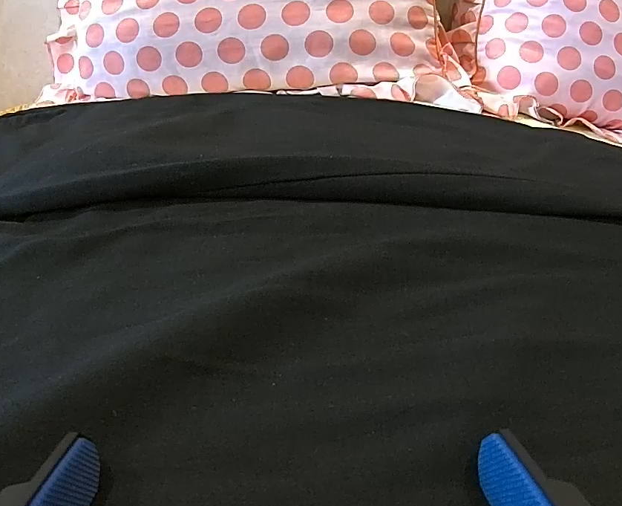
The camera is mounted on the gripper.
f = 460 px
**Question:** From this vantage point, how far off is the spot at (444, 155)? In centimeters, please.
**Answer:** 29.7

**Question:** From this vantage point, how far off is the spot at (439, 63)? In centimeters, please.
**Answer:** 45.5

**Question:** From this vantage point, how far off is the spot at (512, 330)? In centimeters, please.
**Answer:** 14.7

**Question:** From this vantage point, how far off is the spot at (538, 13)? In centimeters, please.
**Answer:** 41.4

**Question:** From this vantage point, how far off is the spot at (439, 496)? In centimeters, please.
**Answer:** 9.5

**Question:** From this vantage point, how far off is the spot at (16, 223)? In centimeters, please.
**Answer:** 20.3

